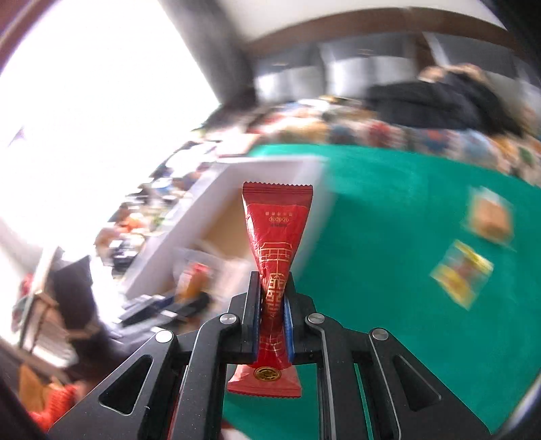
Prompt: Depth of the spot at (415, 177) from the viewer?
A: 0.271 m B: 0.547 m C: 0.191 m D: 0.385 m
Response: D: 0.385 m

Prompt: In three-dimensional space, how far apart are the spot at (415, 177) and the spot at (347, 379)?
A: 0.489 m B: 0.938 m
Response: A: 0.489 m

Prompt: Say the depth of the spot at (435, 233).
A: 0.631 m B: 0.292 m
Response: B: 0.292 m

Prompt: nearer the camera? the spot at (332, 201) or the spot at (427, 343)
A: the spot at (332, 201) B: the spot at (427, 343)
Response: B: the spot at (427, 343)

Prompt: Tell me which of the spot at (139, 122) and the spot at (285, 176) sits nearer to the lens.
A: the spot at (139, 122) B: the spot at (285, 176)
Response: B: the spot at (285, 176)

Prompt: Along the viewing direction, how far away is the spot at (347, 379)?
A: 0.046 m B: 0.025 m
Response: A: 0.046 m

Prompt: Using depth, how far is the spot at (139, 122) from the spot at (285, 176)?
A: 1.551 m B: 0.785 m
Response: A: 1.551 m

